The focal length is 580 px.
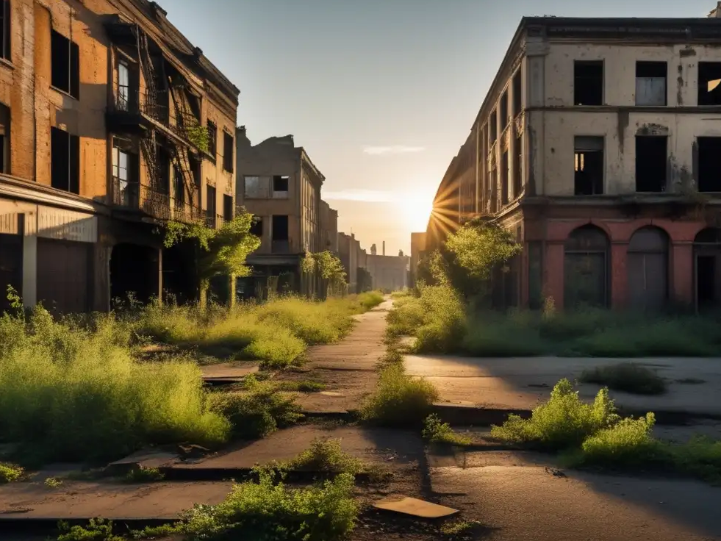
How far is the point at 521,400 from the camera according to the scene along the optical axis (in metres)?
8.40

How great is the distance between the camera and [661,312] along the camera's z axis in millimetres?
21524

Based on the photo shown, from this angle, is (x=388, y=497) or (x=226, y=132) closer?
(x=388, y=497)

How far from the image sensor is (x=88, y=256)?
16750 millimetres

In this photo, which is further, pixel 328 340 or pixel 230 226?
pixel 230 226

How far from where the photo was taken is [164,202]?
20.3m

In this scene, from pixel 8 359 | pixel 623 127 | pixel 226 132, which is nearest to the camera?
pixel 8 359

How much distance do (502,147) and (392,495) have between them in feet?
76.8

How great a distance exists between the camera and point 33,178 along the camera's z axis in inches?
546

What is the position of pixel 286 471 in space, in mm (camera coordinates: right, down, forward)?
(-686, 1857, 5370)

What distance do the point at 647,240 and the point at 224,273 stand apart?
1639 cm

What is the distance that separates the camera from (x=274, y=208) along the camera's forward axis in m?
38.3

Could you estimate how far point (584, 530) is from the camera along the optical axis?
422 cm

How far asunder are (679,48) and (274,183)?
24.6m

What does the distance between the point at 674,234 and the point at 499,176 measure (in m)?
7.95

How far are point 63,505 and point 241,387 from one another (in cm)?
466

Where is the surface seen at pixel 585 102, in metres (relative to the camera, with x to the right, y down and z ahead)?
(8.42, -6.29, 21.92)

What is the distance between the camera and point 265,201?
126ft

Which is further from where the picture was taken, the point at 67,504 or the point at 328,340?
the point at 328,340

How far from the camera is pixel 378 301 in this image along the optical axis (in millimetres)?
50411

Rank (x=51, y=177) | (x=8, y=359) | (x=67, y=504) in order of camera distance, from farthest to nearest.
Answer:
(x=51, y=177) → (x=8, y=359) → (x=67, y=504)

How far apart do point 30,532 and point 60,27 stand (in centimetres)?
1441

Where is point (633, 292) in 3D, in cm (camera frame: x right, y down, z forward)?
(1006, 83, 2158)
